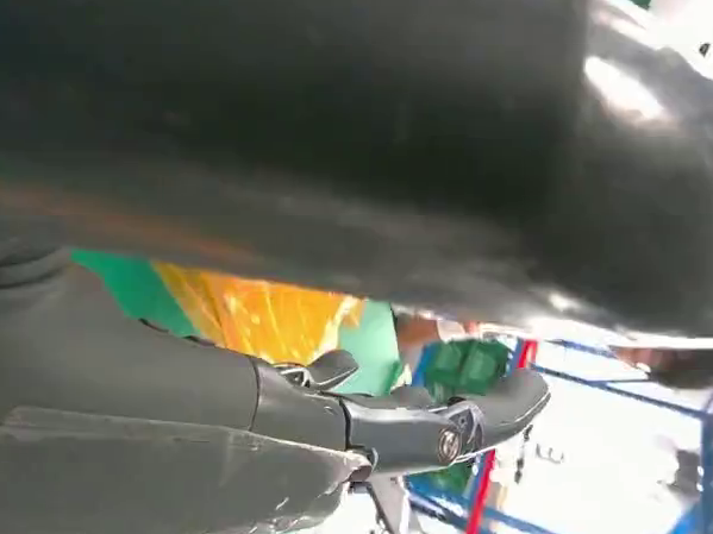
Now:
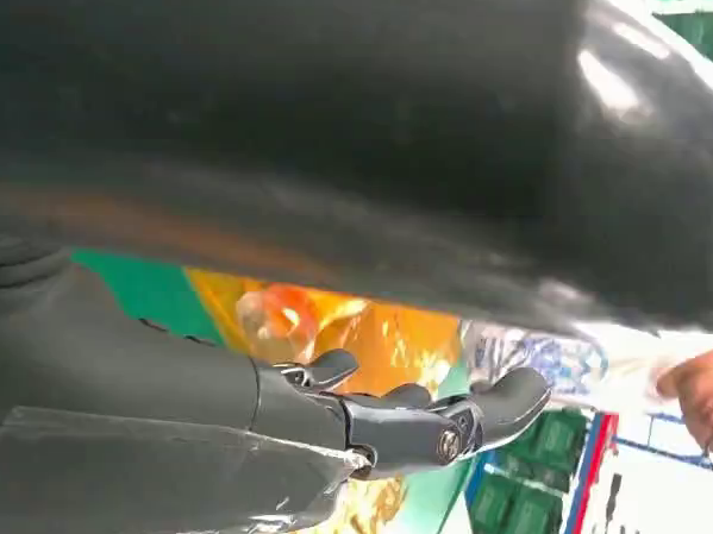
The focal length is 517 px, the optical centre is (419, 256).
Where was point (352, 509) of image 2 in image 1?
hidden
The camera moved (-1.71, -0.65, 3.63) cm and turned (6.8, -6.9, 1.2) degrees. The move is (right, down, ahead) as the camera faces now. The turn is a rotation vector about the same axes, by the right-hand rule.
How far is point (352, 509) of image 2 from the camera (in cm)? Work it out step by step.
In image 1: hidden, so can't triangulate
Depth by eye ~ 57.9 cm
